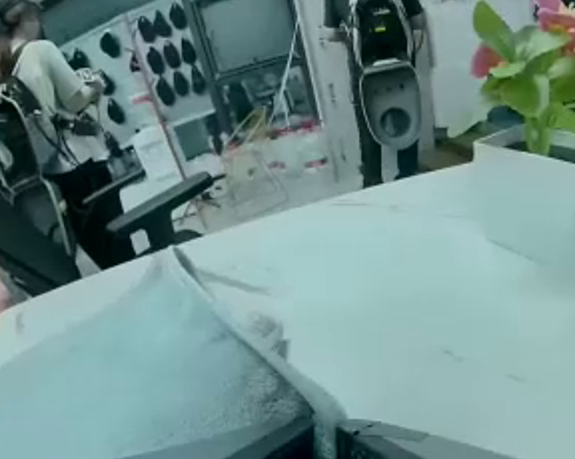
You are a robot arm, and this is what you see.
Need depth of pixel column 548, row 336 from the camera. approx. 0.107 metres
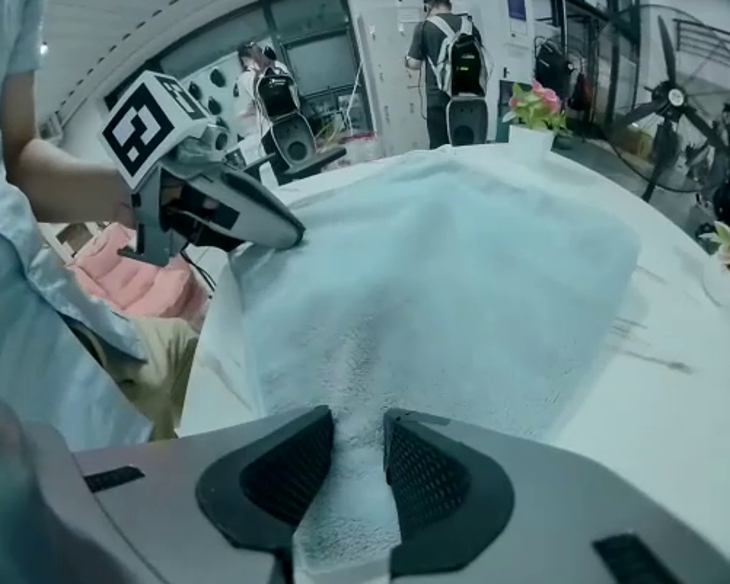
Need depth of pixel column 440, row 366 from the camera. approx. 0.118 metres
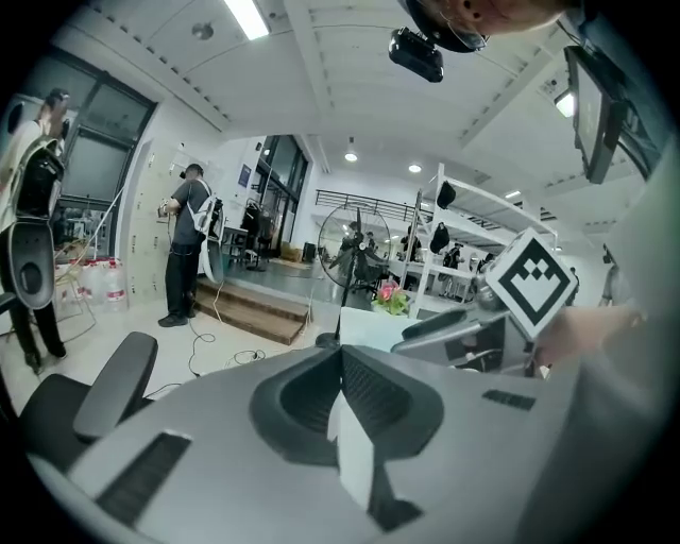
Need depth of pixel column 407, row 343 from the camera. approx. 0.158 metres
